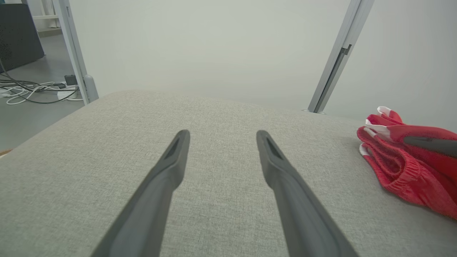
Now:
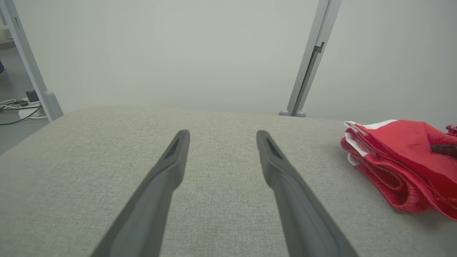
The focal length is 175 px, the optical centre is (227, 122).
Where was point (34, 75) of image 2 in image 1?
[77, 59]
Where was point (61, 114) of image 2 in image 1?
[97, 97]
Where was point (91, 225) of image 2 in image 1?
[143, 176]
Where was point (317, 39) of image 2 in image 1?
[345, 41]
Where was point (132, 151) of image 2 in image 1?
[172, 125]
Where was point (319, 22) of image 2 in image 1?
[348, 24]
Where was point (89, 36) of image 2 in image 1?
[129, 27]
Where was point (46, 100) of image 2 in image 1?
[84, 83]
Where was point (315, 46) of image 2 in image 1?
[342, 48]
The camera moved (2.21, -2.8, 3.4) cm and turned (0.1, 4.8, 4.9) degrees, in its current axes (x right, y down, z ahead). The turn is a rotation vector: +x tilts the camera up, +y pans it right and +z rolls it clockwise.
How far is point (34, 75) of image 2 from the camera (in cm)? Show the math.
In image 1: (77, 59)
Lens distortion: too large to triangulate
Depth ≈ 66.0 cm
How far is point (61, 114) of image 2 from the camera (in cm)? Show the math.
In image 1: (97, 97)
Lens distortion: too large to triangulate
Depth ≈ 75.2 cm
